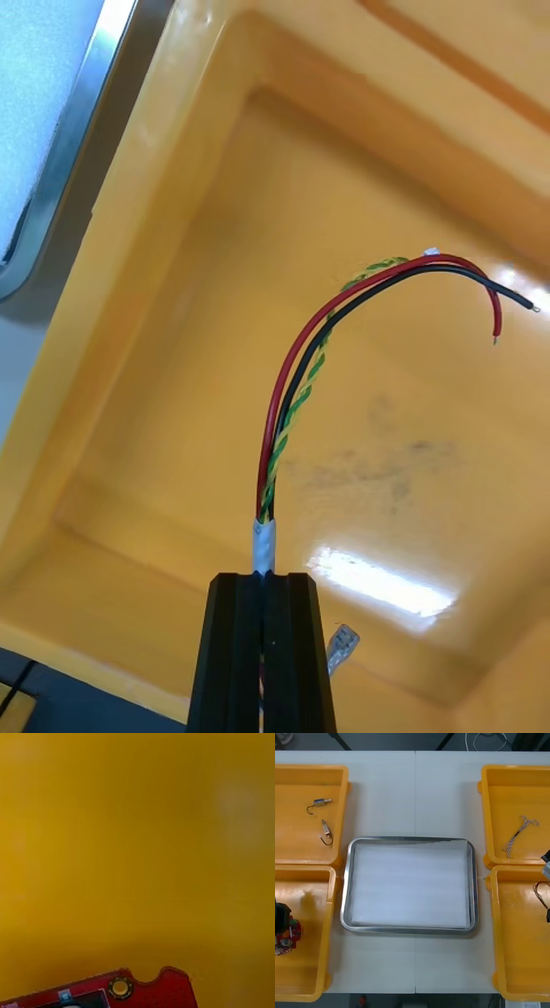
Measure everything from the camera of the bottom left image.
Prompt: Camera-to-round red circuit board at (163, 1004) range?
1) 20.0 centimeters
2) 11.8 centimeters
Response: 2) 11.8 centimeters

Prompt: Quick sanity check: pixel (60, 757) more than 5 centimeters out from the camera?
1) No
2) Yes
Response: 2) Yes

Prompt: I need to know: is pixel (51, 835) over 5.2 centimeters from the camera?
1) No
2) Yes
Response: 2) Yes

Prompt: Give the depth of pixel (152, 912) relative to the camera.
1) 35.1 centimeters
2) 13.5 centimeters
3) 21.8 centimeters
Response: 2) 13.5 centimeters

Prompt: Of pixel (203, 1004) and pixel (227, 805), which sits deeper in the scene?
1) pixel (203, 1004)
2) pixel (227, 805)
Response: 1) pixel (203, 1004)

